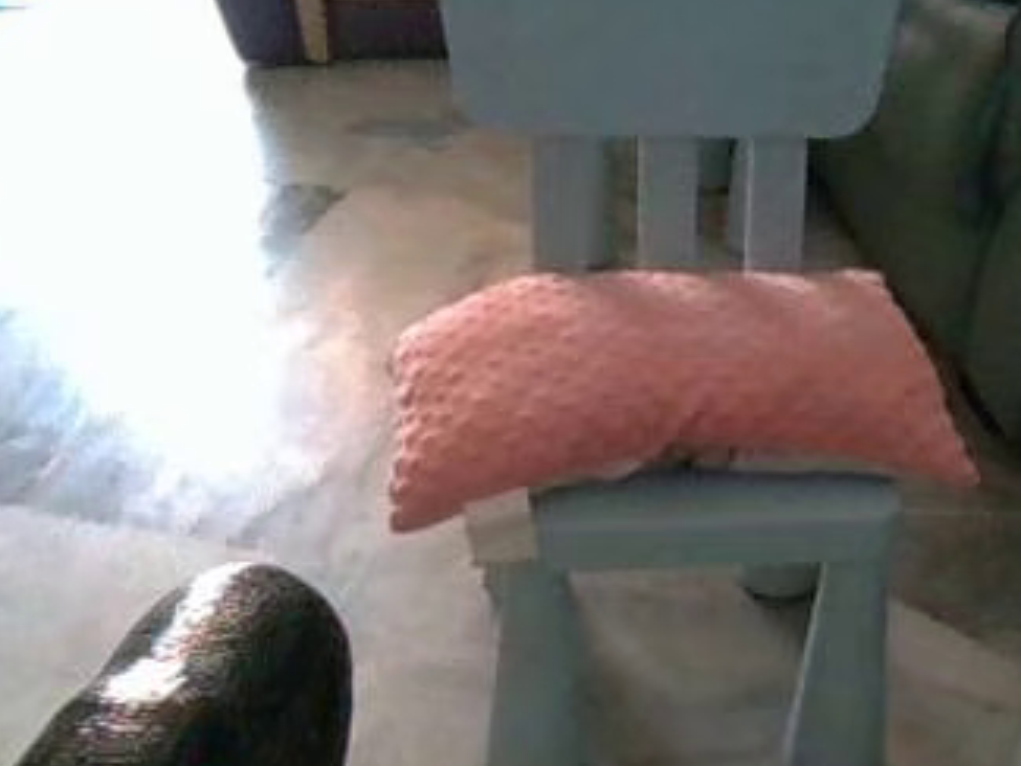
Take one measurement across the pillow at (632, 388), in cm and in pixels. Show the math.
True size ≈ 40.6 cm
Edges: (400, 407), (930, 365)
Apparent size = √((930 - 400)² + (407 - 365)²) = 532 px
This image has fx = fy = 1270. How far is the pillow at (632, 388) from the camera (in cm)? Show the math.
Depth = focal length × true size / apparent size = 1270 × 40.6 / 532 = 96.9 cm
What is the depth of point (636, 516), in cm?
92.3
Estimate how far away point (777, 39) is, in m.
1.024
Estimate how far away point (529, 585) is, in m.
0.966
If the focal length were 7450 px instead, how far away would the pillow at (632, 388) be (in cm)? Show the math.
Depth = focal length × true size / apparent size = 7450 × 40.6 / 532 = 568.6 cm
